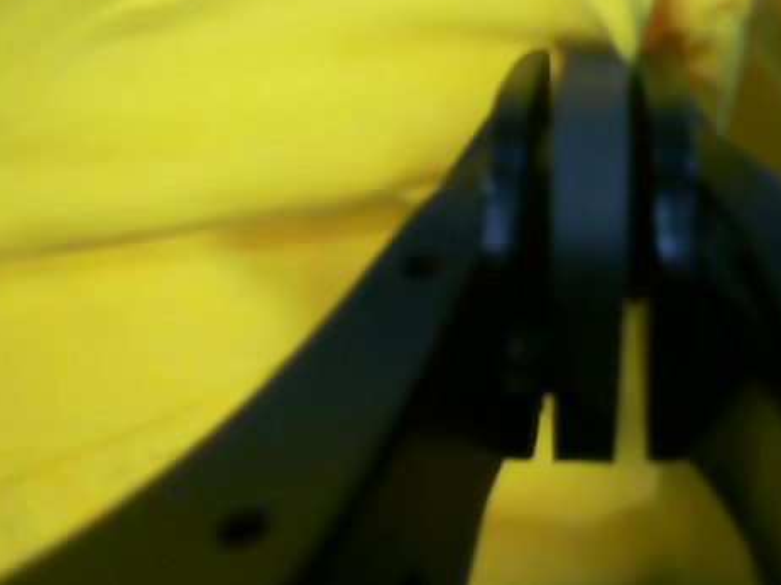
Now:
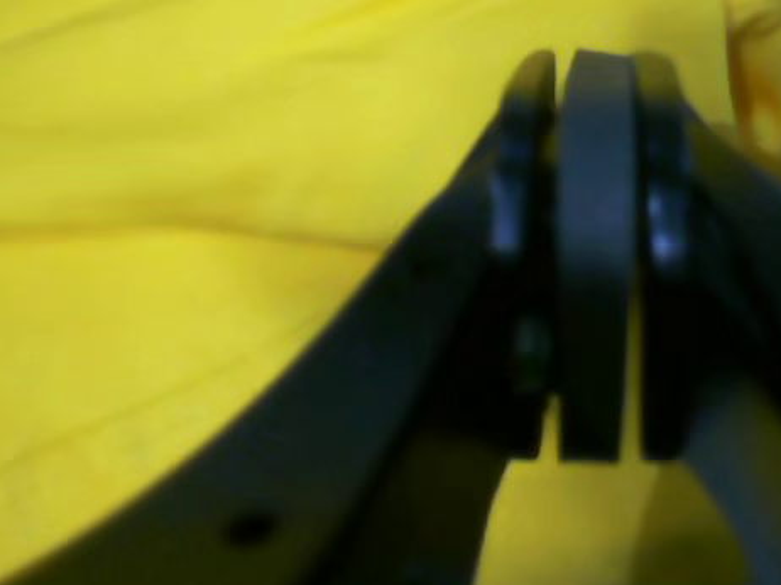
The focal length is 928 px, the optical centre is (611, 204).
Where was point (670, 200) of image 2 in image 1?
on the gripper
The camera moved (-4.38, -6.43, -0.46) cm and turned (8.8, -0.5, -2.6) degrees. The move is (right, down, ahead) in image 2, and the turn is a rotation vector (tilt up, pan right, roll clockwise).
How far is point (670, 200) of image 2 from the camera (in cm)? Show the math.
Same point in image 1: it moves with the camera, so can't triangulate
Estimated depth ≈ 9.1 cm
